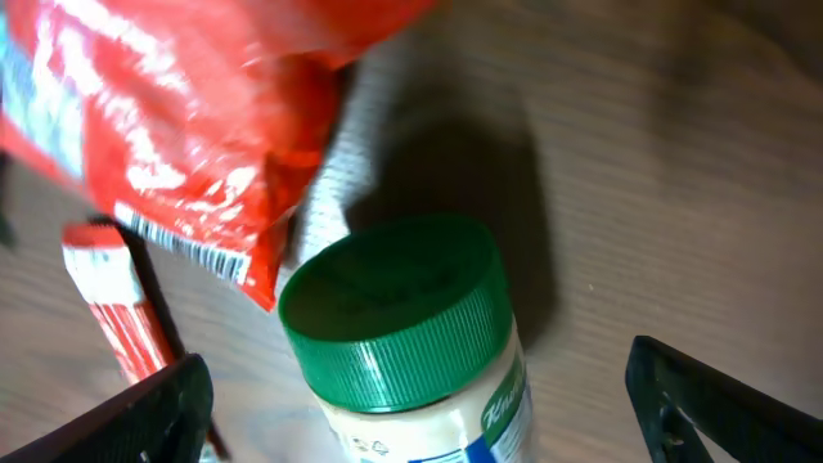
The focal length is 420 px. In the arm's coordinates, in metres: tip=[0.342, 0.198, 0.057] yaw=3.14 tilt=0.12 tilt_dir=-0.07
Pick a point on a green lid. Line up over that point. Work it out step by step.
Green lid: pixel (392, 313)
Going straight down, the gripper lands at: (409, 370)
Offset right in the picture: about -0.005 m
Offset up in the picture: about 0.009 m
Picture right, in the arm's axes = (cos(yaw), sin(yaw)) = (cos(3.14), sin(3.14)) = (-1.000, 0.002)
Picture up, in the arm's axes = (-sin(yaw), cos(yaw)) = (-0.002, -1.000)
Move = offset right * picture right + offset up * picture up = -0.005 * (-1.000, 0.002) + 0.009 * (-0.002, -1.000) = (0.005, -0.009) m
Target = tip + move = (0.342, 0.198) + (0.005, -0.009) = (0.347, 0.189) m
Length of the move = sqrt(0.005^2 + (-0.009)^2) = 0.010 m
Lined up to begin with (within 0.02 m)? 0.010 < 0.02, so yes
